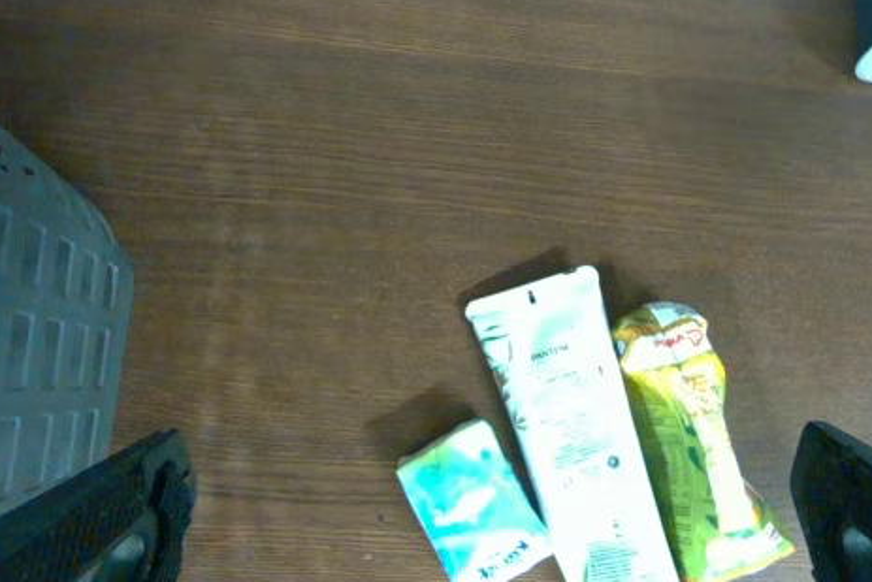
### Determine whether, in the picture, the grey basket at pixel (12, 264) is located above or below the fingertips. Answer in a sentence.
In the picture, the grey basket at pixel (12, 264) is above the fingertips.

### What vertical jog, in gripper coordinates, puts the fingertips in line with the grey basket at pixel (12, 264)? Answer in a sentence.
You'd move 2.8cm down.

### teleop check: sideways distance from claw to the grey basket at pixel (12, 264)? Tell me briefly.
Something like 17.1cm to the left.

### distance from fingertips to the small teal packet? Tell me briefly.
23.4cm away.

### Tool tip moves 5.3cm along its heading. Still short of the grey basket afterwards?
Yes.

